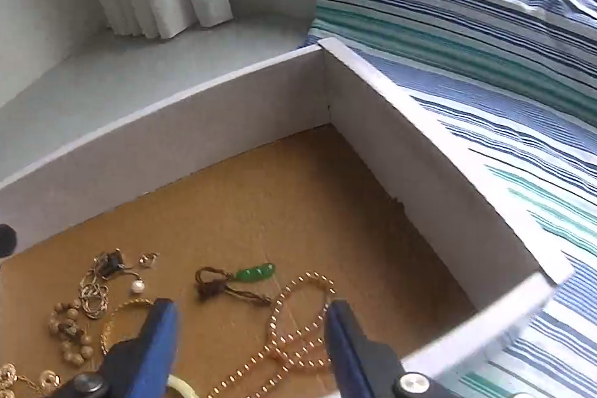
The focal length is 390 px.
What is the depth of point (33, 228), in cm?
39.9
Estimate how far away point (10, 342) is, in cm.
33.4
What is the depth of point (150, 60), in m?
0.68
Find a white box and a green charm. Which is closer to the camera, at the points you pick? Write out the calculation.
White box: pixel (493, 247), depth ≈ 21.1 cm
Green charm: pixel (257, 273), depth ≈ 32.1 cm
Comparison: 21.1 < 32.1
Answer: white box
